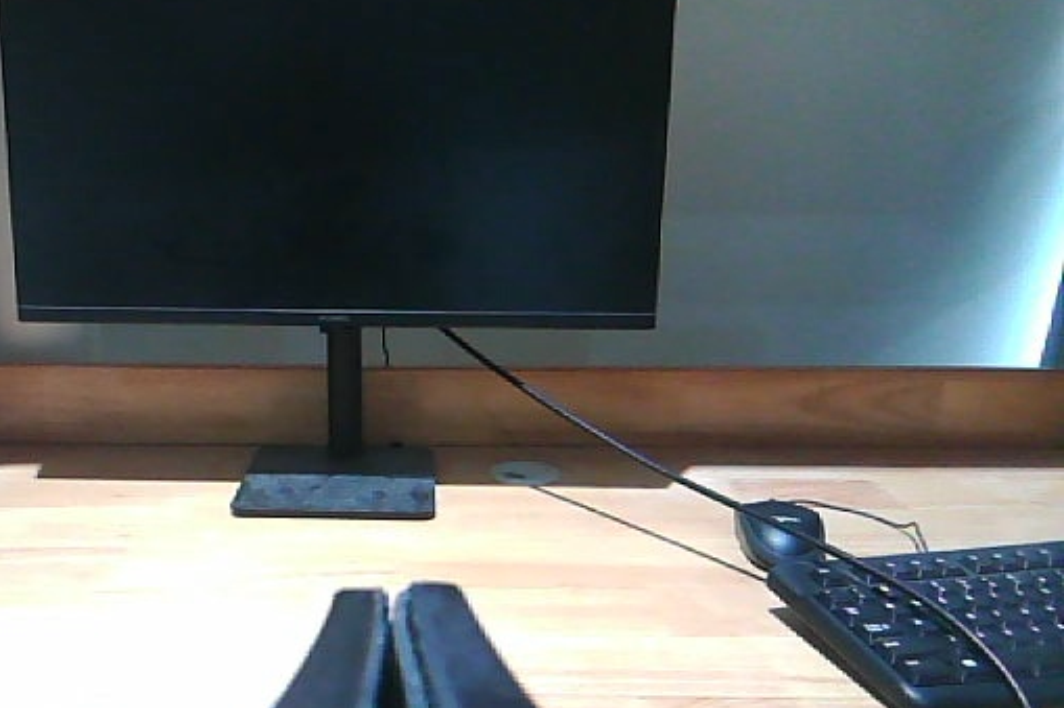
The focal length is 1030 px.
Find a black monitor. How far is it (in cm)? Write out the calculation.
Position in the image: (335, 134)
Endpoints: (13, 227), (659, 227)
Size in the image = 659 − 13 = 646 px
Actual size ≈ 52.7 cm
Distance from the camera = focal length × actual size / size in the image = 1030 × 52.7 / 646 = 84.0 cm
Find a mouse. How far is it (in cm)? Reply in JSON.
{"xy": [776, 533], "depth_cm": 76.7}
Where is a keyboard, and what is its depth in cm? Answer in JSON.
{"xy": [943, 633], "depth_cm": 61.5}
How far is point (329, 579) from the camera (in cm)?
74.1
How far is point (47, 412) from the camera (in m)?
1.042
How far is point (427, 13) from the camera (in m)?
0.824
